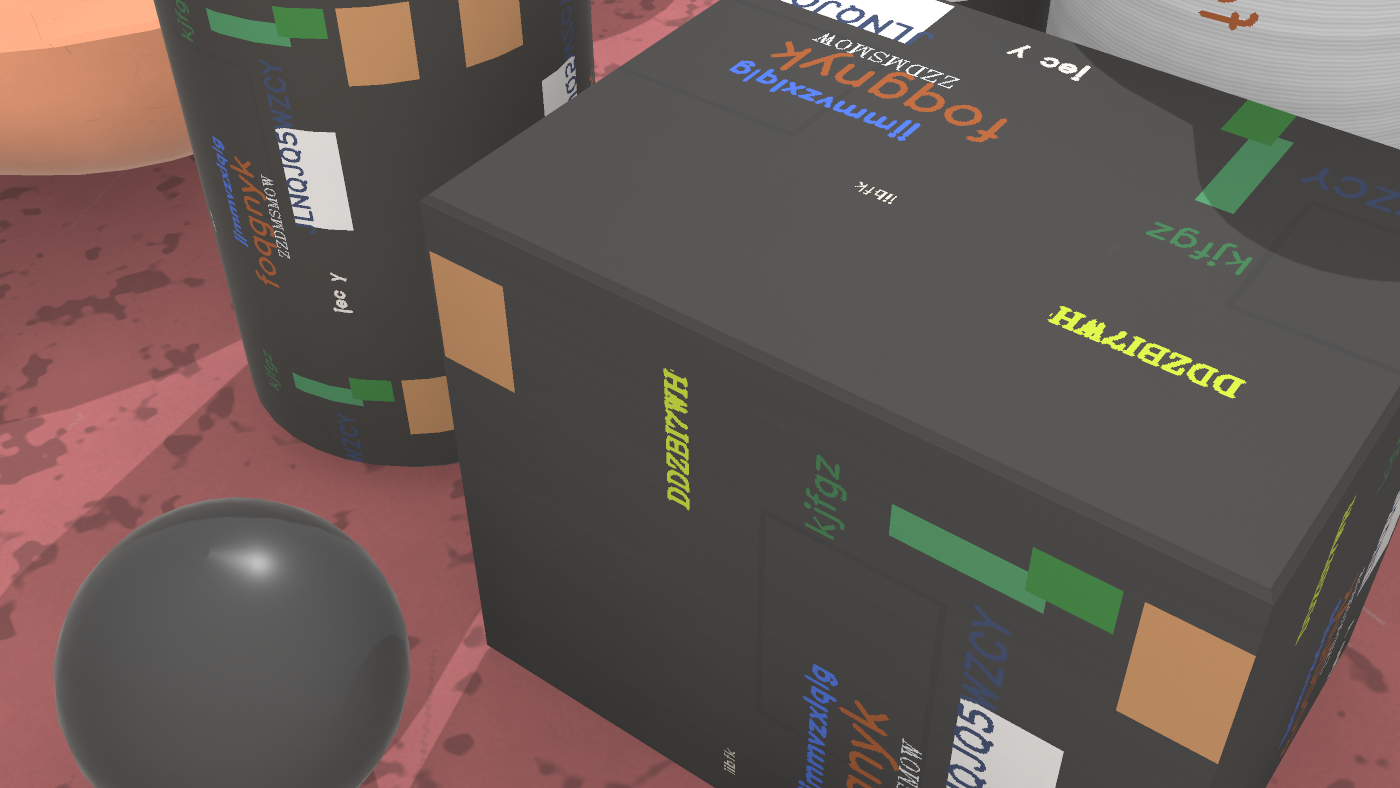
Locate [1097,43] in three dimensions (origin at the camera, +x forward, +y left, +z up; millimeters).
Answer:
(217, -54, 47)

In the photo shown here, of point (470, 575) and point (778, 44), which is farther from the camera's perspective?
point (470, 575)

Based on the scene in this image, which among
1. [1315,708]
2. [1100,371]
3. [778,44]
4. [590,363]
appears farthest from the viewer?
[1315,708]

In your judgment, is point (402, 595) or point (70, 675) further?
point (402, 595)

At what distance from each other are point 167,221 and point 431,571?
0.359 feet

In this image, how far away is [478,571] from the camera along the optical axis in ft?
0.722

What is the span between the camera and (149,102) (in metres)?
0.274

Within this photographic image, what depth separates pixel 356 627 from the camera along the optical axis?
191 millimetres

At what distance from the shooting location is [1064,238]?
0.563 feet

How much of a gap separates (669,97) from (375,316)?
6.2 centimetres

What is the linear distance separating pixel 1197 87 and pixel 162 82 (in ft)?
0.554

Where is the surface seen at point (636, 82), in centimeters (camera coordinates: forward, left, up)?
(19.6, 0.8, 3.8)

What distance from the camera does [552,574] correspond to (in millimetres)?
208

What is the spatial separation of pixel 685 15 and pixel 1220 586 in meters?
0.257

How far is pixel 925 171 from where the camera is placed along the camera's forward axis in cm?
18.1

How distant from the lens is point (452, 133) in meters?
0.214

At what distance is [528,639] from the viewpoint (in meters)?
0.222
